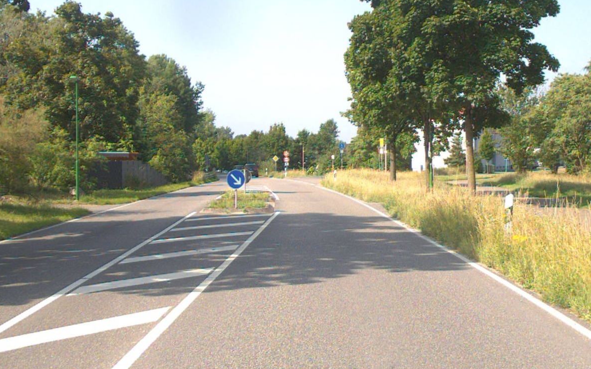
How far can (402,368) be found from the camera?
633 centimetres

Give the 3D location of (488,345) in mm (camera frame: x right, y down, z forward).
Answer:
(1704, 1357, 7084)

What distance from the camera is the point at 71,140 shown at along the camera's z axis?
42.0 metres

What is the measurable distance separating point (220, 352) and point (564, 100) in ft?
160

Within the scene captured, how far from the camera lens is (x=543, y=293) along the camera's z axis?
9897 millimetres

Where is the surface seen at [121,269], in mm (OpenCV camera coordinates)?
(-2635, 1229, 12467)

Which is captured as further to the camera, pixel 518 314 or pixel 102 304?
pixel 102 304

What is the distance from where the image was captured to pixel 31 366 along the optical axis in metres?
6.54

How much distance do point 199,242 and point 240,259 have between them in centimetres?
310

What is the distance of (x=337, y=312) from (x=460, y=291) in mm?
2166

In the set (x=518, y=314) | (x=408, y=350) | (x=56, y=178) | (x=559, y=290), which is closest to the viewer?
(x=408, y=350)

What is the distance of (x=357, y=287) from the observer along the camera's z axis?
1052 cm

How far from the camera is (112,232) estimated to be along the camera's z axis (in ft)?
66.7

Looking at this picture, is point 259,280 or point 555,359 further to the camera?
point 259,280

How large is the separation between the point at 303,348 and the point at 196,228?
13.3m

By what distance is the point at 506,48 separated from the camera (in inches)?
956

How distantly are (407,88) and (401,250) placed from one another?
1195 cm

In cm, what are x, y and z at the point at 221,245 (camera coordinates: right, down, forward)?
(-146, 115, 1608)

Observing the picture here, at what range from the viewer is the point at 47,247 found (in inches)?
662

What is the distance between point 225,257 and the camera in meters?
14.0

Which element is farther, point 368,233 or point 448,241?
point 368,233

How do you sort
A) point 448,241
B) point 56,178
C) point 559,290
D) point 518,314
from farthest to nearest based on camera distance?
point 56,178, point 448,241, point 559,290, point 518,314

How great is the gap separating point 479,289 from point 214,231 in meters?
9.97
